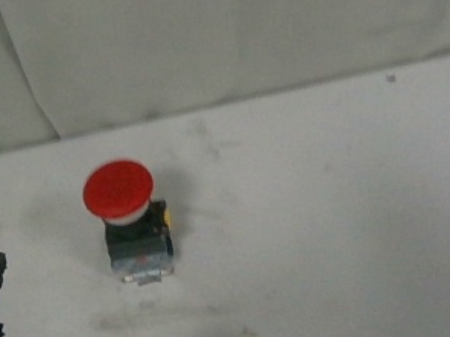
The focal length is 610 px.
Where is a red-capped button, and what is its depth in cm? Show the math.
Pixel: (119, 188)
Opposite edges: (85, 205), (149, 173)
Apparent size = √((149 - 85)² + (205 - 173)²) = 72 px
Actual size ≈ 3.7 cm
Distance = focal length · actual size / apparent size = 610 · 3.7 / 72 = 31.3 cm
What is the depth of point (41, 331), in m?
0.353
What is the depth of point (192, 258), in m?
0.369
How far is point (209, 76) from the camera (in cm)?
41.5
